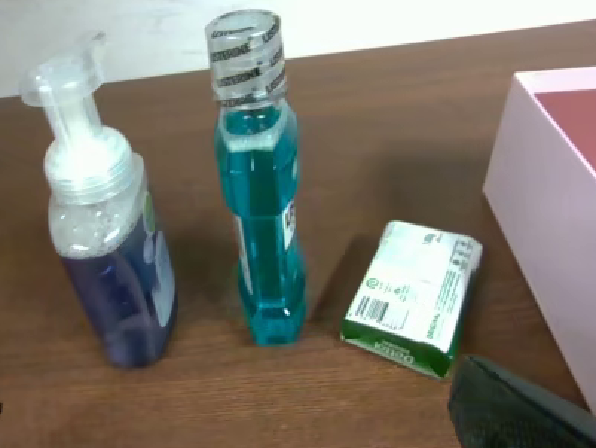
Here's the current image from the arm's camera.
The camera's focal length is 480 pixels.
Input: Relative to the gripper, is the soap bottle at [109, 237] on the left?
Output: yes
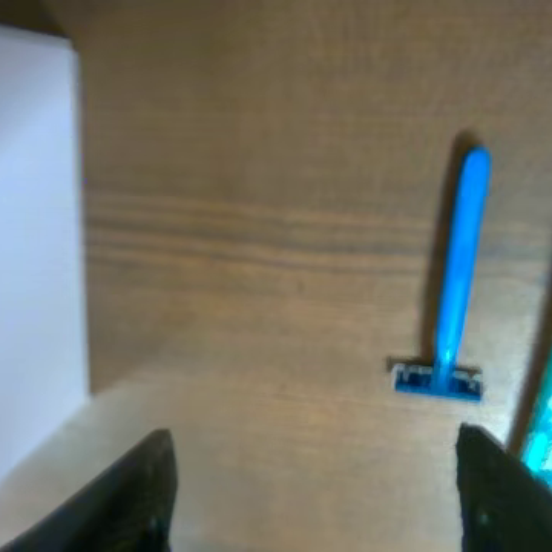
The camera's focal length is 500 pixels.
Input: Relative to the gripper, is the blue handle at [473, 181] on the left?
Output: no
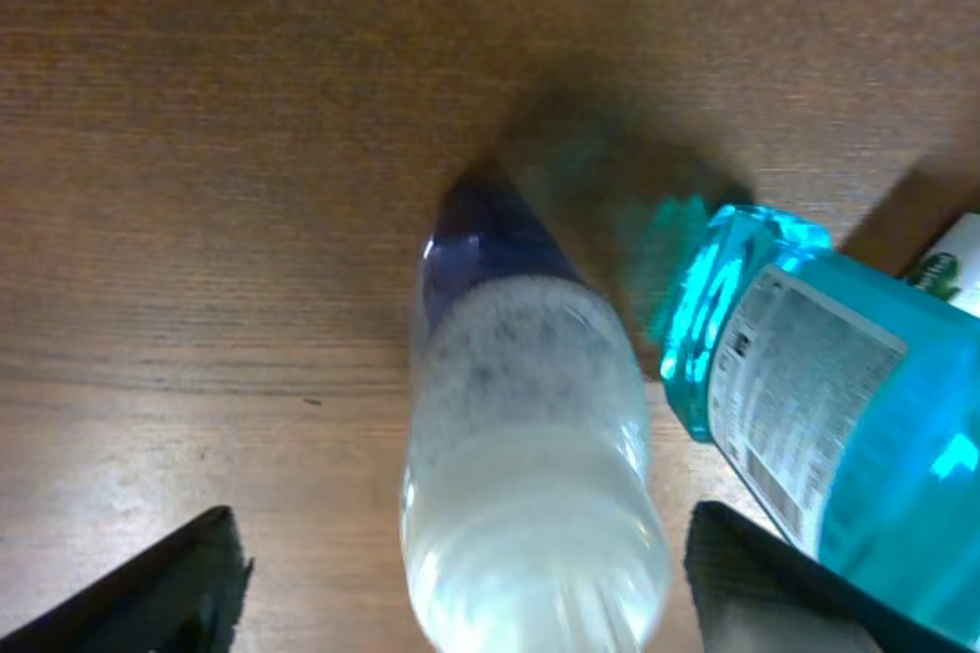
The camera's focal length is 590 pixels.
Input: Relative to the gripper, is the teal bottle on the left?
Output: no
